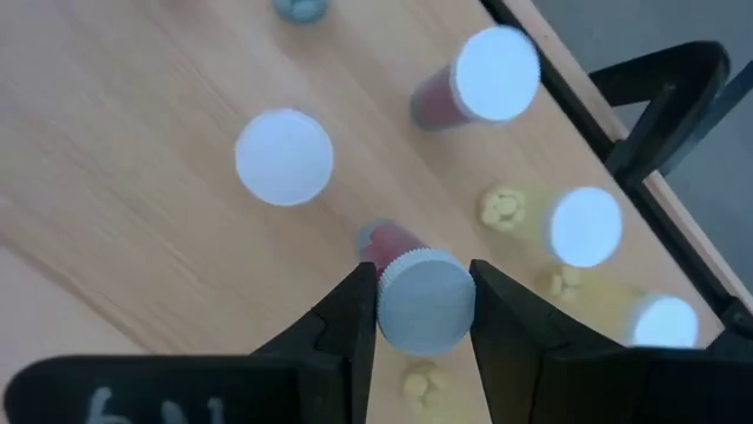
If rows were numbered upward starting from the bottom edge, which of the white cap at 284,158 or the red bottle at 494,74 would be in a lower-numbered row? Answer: The white cap
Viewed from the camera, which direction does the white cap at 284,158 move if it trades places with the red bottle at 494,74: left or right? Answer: Right
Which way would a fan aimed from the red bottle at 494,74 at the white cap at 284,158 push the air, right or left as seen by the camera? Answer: Left
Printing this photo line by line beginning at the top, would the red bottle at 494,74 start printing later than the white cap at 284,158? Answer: No
